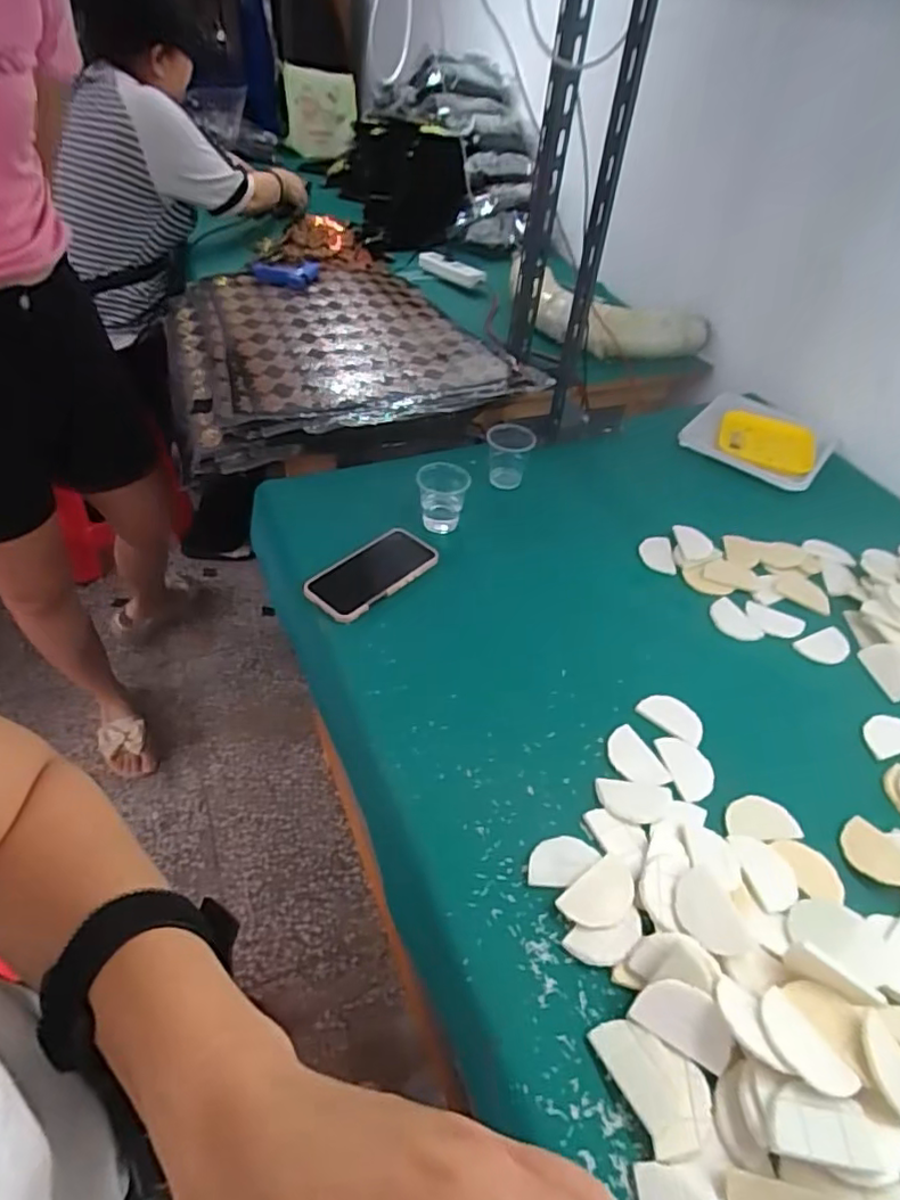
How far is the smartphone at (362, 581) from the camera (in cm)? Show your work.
Edges: (319, 609), (426, 542)
Actual size across the view ≈ 15.5 cm
Size in pixels = √((426 - 319)² + (609 - 542)²) = 126 px
Focal length ≈ 660 px
Depth = focal length × actual size / size in pixels = 660 × 15.5 / 126 = 81.2 cm
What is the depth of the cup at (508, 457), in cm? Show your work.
Edges: (511, 423), (511, 490)
Actual size across the view ≈ 9.8 cm
Size in pixels = 490 - 423 = 67 px
Depth = focal length × actual size / size in pixels = 660 × 9.8 / 67 = 96.5 cm
